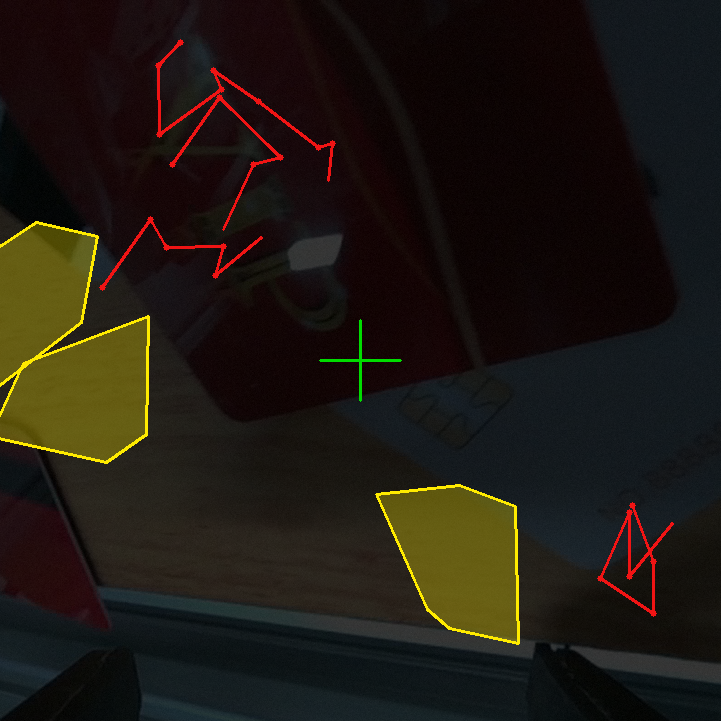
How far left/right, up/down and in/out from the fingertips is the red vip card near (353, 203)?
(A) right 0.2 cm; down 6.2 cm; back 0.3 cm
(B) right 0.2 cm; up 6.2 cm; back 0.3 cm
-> (B) right 0.2 cm; up 6.2 cm; back 0.3 cm
